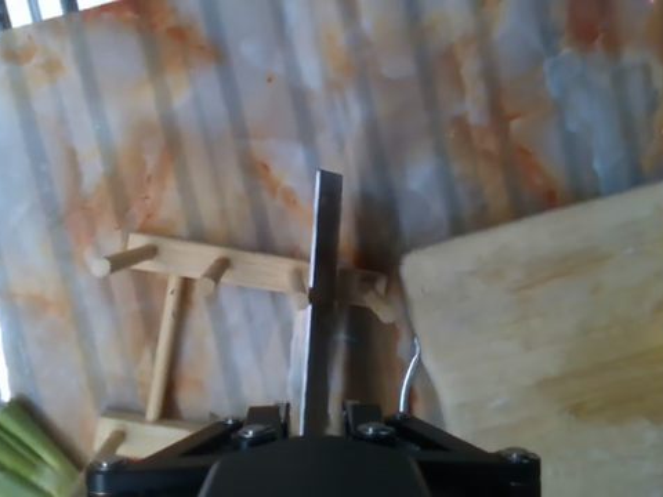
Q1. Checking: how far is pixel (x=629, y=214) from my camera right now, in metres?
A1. Approximately 0.38 metres.

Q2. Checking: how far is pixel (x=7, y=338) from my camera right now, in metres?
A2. Approximately 0.38 metres.

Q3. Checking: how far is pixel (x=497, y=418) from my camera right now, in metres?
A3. Approximately 0.39 metres.

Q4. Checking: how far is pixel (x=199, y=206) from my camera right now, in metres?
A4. Approximately 0.38 metres.

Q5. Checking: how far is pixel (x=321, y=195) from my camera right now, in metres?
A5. Approximately 0.29 metres.

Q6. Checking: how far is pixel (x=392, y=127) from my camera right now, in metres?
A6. Approximately 0.38 metres.

